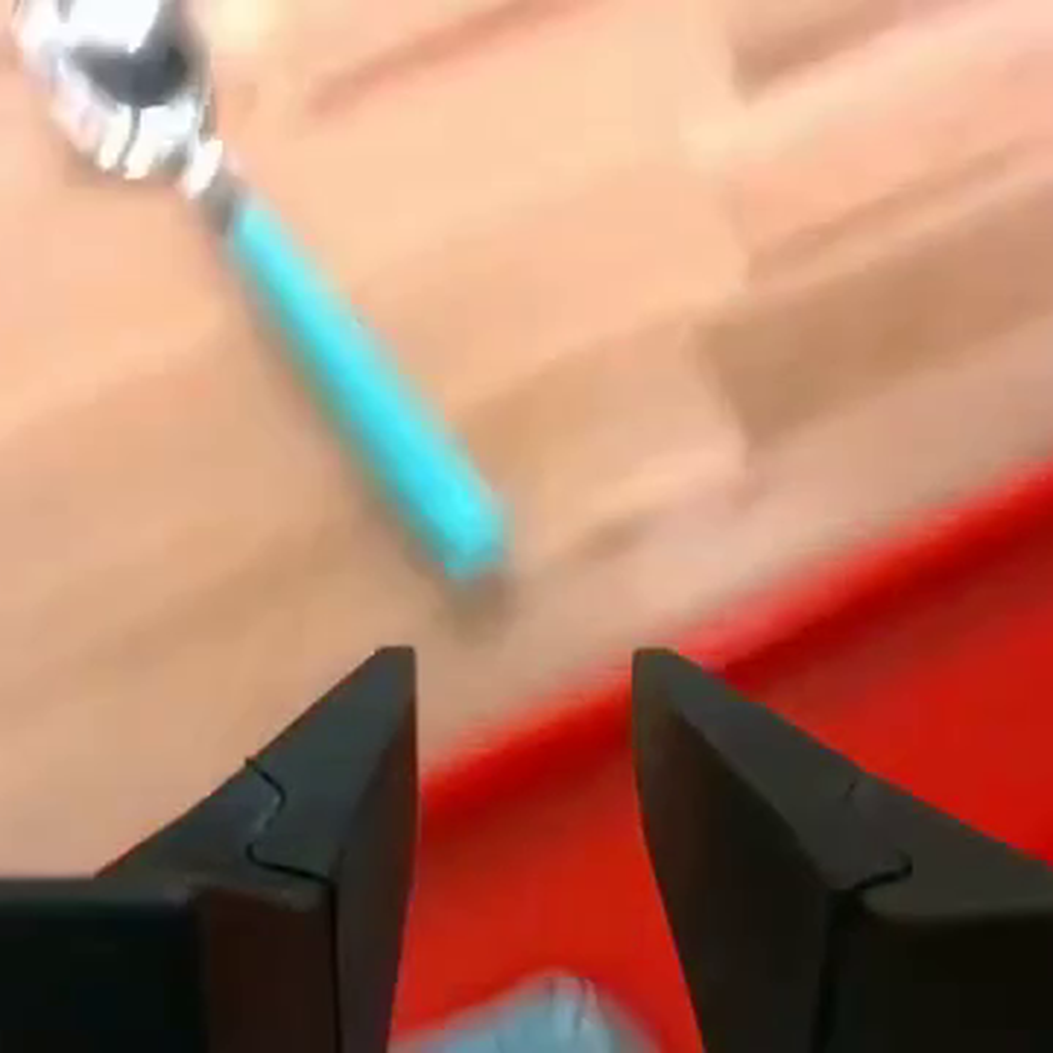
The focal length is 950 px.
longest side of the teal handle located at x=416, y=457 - 120mm
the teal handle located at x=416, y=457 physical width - 20mm
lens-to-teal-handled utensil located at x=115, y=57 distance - 256mm
